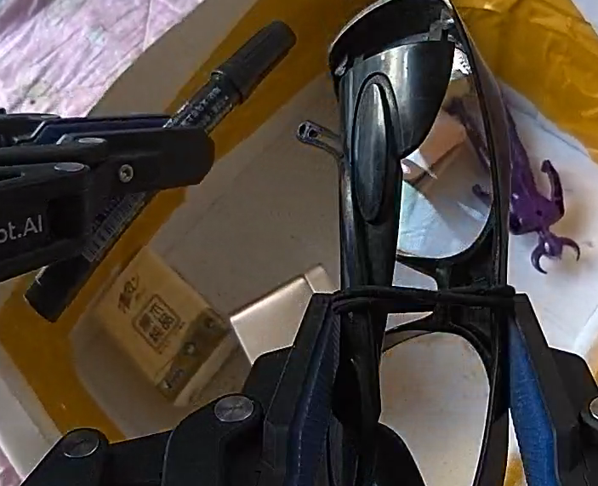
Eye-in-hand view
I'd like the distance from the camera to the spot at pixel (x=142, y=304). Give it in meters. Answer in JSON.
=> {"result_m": 0.28}
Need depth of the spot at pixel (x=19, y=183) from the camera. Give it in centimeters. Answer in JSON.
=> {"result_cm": 9}
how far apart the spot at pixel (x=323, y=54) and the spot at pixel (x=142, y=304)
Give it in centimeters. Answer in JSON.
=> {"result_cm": 18}
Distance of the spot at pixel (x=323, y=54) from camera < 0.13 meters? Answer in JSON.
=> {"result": false}
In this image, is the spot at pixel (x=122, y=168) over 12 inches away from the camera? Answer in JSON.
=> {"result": false}
